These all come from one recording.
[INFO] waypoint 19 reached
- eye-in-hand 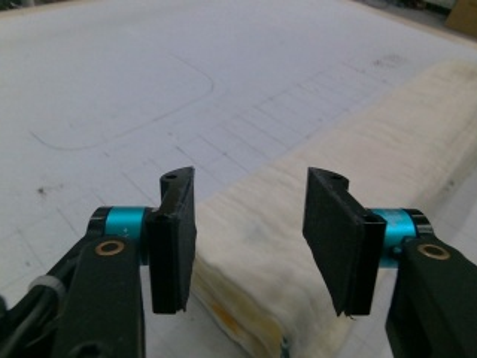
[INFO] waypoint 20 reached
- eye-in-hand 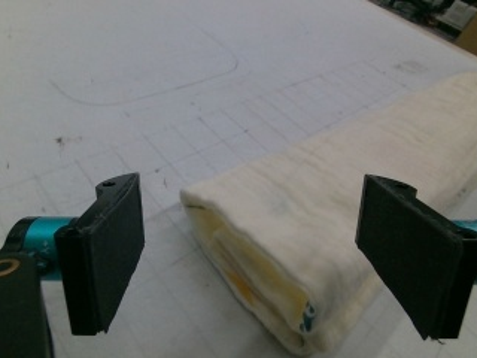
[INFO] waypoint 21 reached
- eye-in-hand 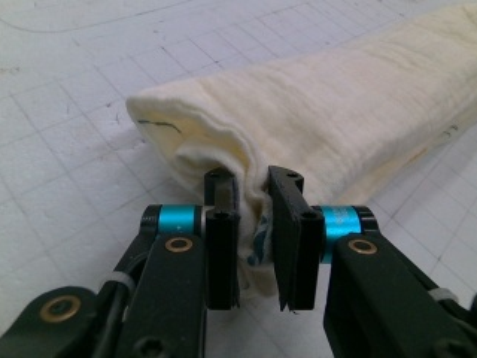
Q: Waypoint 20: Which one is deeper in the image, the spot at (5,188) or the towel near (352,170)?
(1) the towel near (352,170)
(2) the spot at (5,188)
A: 1
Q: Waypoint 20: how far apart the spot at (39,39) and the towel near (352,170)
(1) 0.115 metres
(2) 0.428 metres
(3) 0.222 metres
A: 3
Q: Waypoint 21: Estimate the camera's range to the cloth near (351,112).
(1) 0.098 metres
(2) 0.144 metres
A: 2
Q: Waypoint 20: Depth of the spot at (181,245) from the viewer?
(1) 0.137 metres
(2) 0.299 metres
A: 1
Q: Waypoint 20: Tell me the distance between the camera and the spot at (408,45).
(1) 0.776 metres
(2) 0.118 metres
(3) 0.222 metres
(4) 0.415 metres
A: 4
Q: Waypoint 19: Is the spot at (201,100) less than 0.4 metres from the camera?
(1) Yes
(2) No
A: 1
